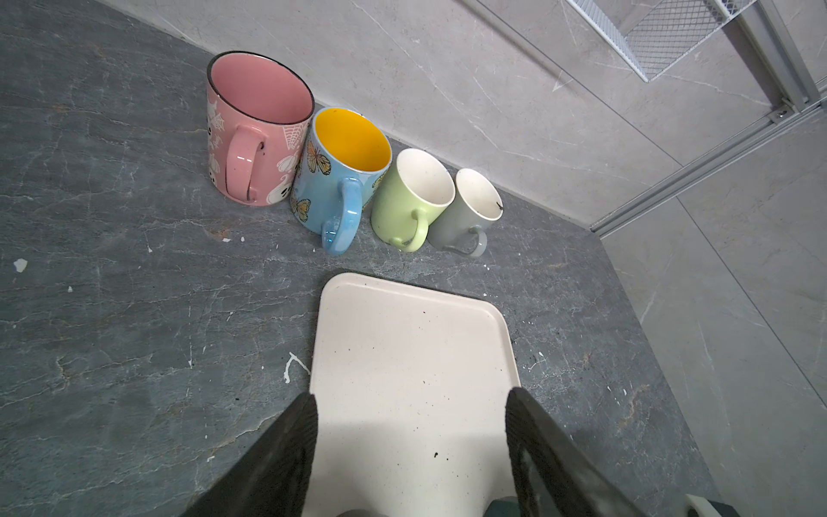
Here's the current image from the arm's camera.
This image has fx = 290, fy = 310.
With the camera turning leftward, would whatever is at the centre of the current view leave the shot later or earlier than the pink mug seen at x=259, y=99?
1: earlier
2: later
1
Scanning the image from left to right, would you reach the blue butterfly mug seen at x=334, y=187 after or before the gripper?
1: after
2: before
2
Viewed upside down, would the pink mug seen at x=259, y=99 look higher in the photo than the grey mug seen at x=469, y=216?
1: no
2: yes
1
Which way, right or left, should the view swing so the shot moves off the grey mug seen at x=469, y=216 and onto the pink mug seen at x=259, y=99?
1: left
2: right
1
